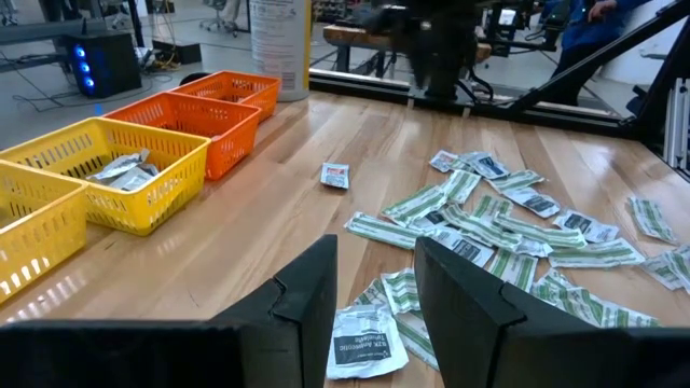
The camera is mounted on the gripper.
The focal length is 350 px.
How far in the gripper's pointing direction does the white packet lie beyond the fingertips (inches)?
Approximately 3.6 inches

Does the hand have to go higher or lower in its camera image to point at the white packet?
Down

